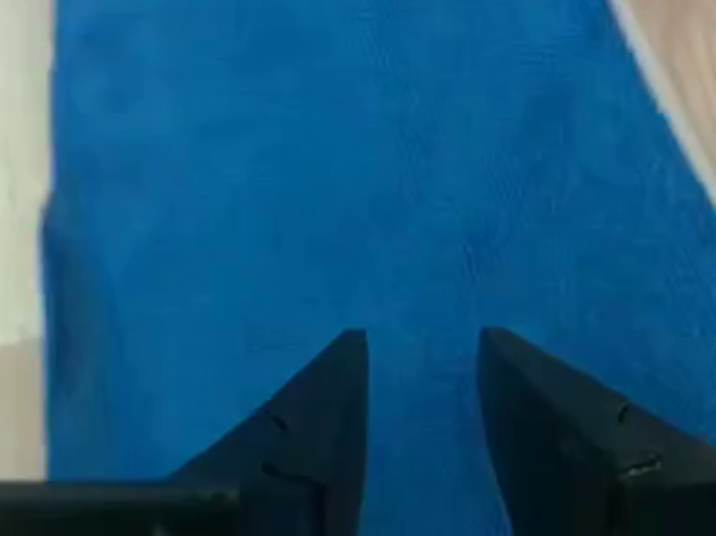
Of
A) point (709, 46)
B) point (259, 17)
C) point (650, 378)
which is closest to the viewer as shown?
point (650, 378)

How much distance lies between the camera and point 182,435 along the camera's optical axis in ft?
0.438

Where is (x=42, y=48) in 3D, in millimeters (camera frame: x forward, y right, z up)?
(181, -93, 65)

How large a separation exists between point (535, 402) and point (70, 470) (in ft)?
0.346

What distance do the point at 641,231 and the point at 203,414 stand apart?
0.101 metres

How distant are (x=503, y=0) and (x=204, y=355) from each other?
0.370 feet

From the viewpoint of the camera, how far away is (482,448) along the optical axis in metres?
0.123

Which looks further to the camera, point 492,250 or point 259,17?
point 259,17

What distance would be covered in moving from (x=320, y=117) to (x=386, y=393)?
69 mm

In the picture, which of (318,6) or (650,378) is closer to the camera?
(650,378)

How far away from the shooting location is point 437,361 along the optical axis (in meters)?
0.129

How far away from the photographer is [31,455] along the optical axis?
142 mm

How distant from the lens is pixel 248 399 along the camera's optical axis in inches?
5.27

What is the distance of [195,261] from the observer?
0.478 feet

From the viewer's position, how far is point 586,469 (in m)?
0.066

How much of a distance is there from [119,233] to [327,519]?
0.359ft

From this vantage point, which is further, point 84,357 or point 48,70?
point 48,70

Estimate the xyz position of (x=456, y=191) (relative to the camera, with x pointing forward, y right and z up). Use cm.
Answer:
(14.0, 2.2, 1.7)

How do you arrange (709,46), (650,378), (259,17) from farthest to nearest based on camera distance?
(259,17) → (709,46) → (650,378)

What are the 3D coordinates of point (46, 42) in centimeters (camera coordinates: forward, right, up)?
(18.1, -9.3, 6.7)

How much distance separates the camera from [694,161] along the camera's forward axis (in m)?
0.135

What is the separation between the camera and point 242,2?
16.8 centimetres

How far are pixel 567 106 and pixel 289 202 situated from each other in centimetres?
6.8
